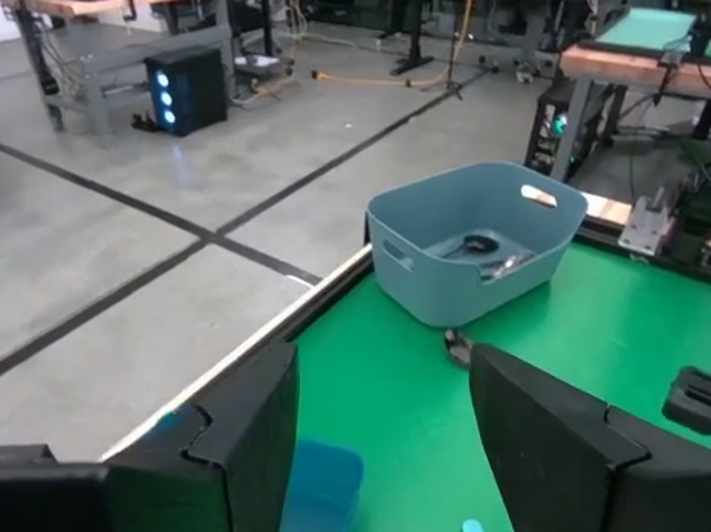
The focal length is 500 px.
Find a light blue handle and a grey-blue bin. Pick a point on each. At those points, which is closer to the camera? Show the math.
Light blue handle: at (473, 528), depth ≈ 41.5 cm
Grey-blue bin: at (448, 288), depth ≈ 55.8 cm
Depths: 41.5 < 55.8
Answer: light blue handle
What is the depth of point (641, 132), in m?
2.749
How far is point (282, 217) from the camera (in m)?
2.412
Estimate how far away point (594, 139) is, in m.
2.533
